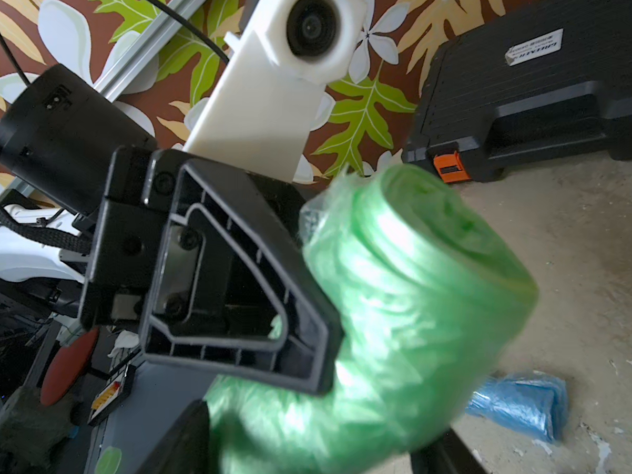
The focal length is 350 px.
Which direction along each gripper axis, and how far, to get the fingertips on the green roll located at (430, 289), in centimetres?
Answer:
2 to the right, 5 up, 1 back
